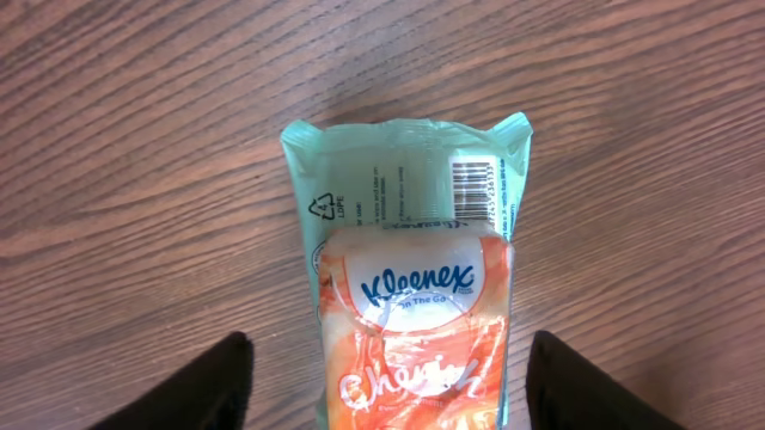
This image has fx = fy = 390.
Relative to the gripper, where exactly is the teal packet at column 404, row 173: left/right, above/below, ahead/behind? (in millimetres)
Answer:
right: 7 mm, then up: 30 mm, then forward: 45 mm
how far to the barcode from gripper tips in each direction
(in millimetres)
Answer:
right: 30 mm, then up: 30 mm, then forward: 47 mm
